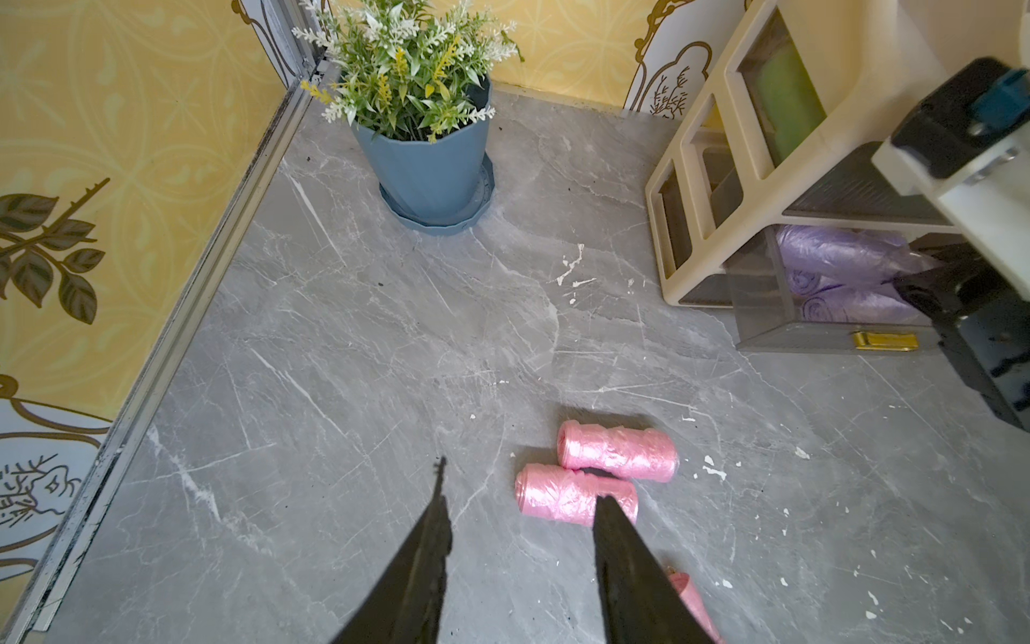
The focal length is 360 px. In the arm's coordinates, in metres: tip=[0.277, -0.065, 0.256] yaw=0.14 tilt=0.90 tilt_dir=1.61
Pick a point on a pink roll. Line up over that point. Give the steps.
Pink roll: pixel (556, 492)
Going straight down, the gripper lands at: (483, 494)
Gap right in the image ≈ 0.058 m
Gap up in the image ≈ 0.001 m
Image right, in the arm's axes = (cos(yaw), sin(yaw)) = (cos(0.14), sin(0.14)) = (0.990, 0.140)
Image up, in the arm's axes = (-sin(yaw), cos(yaw)) = (-0.140, 0.990)
Move = gap right * image right + gap up * image up = 0.058 * (0.990, 0.140) + 0.001 * (-0.140, 0.990) = (0.057, 0.009) m
Goal = tip + move = (0.277, -0.065) + (0.057, 0.009) = (0.334, -0.056) m
Distance to move = sqrt(0.057^2 + 0.009^2) = 0.058 m
Lined up to begin with (within 0.02 m)? 0.058 >= 0.02, so no
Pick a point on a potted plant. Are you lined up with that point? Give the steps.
Potted plant: pixel (416, 61)
Going straight down, the gripper lands at: (483, 494)
Gap right in the image ≈ -0.068 m
Gap up in the image ≈ 0.273 m
Image right, in the arm's axes = (cos(yaw), sin(yaw)) = (cos(0.14), sin(0.14)) = (0.990, 0.140)
Image up, in the arm's axes = (-sin(yaw), cos(yaw)) = (-0.140, 0.990)
Move = gap right * image right + gap up * image up = -0.068 * (0.990, 0.140) + 0.273 * (-0.140, 0.990) = (-0.106, 0.261) m
Goal = tip + move = (0.277, -0.065) + (-0.106, 0.261) = (0.171, 0.196) m
Distance to move = sqrt((-0.106)^2 + 0.261^2) = 0.282 m
Lined up (within 0.02 m)? 0.282 >= 0.02, so no
